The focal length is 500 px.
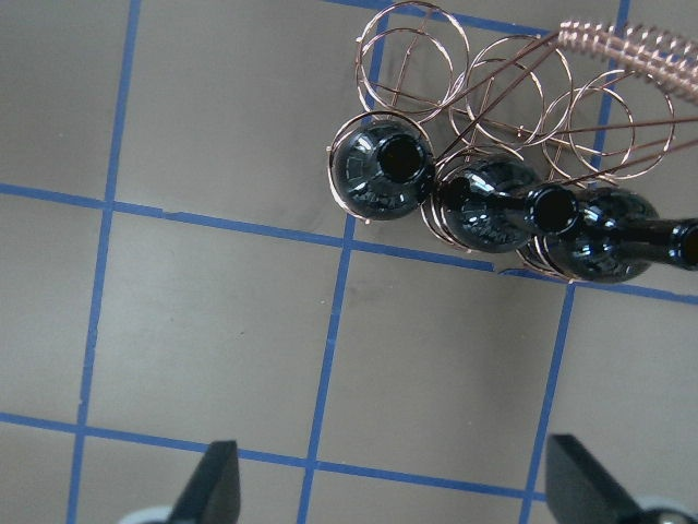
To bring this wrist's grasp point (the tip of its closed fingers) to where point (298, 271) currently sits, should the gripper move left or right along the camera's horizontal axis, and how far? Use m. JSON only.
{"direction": "left", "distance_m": 0.070}

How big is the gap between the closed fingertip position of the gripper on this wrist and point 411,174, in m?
0.146

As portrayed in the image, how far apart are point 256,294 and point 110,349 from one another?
16.3 centimetres

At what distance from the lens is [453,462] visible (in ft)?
1.768

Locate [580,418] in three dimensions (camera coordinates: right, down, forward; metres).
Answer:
(0.240, 0.171, 0.537)

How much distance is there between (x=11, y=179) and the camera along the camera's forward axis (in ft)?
1.653

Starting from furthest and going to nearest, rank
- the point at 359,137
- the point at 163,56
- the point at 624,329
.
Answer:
the point at 624,329 → the point at 163,56 → the point at 359,137

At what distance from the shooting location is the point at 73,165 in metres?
0.504

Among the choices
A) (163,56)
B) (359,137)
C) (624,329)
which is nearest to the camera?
(359,137)

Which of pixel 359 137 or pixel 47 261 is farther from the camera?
pixel 47 261

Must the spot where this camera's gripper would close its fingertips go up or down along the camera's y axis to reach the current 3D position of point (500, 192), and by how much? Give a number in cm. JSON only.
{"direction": "up", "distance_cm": 10.3}

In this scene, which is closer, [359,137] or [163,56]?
[359,137]

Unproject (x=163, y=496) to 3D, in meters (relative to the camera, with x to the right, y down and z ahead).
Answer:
(-0.206, 0.254, 0.537)

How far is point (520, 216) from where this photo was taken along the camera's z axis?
0.279 m

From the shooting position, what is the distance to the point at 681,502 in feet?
1.798

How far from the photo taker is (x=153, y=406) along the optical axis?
0.528 meters

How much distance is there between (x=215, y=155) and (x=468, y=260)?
0.911 feet

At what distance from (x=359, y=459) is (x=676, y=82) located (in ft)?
1.505

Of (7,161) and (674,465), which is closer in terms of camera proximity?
(7,161)

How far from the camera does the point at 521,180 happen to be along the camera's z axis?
1.116 feet

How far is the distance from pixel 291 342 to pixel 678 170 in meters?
0.435

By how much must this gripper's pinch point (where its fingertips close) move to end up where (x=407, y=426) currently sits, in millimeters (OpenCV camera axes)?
(44, 118, 375)

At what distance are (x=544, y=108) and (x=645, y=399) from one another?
1.066 ft

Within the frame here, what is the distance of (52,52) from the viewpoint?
1.619 feet

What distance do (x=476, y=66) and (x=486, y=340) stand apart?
0.277 meters

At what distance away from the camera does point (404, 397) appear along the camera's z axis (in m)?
0.532

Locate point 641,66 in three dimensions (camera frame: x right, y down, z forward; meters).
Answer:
(0.113, -0.076, 0.197)
